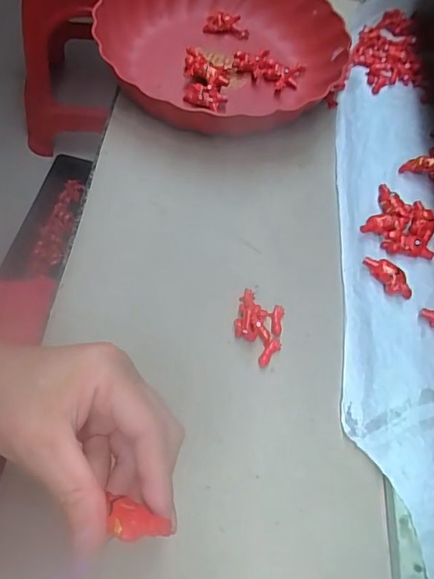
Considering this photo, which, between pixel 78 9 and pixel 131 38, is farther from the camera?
pixel 78 9

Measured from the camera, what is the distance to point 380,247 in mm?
397

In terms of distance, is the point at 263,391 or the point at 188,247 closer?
the point at 263,391

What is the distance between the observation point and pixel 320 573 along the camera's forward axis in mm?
292

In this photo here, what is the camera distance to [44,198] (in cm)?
119.9

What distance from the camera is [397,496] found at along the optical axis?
31.0cm

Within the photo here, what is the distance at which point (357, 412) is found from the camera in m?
0.341

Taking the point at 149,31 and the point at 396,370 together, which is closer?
the point at 396,370

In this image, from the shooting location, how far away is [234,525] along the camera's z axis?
0.295 meters

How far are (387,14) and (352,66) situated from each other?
68mm

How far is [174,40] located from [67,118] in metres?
0.842

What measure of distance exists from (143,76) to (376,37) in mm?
249

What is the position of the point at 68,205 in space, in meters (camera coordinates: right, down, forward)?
(-0.398, -0.224, 1.207)

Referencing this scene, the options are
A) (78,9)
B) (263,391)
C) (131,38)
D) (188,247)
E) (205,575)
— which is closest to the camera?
(205,575)

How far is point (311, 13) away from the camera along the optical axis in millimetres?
497

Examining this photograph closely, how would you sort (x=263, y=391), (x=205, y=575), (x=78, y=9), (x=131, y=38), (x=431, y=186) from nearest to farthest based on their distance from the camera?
1. (x=205, y=575)
2. (x=263, y=391)
3. (x=431, y=186)
4. (x=131, y=38)
5. (x=78, y=9)

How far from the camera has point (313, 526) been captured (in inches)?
11.96

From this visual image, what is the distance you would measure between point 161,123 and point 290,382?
0.878ft

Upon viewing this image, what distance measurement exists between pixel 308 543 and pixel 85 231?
272mm

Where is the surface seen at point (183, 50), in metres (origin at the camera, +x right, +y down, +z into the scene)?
(-0.036, -0.253, 0.489)

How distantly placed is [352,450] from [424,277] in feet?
0.496

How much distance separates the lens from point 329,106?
48.8 cm

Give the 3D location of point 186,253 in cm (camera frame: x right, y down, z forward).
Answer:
(-2.6, -3.0, 38.2)
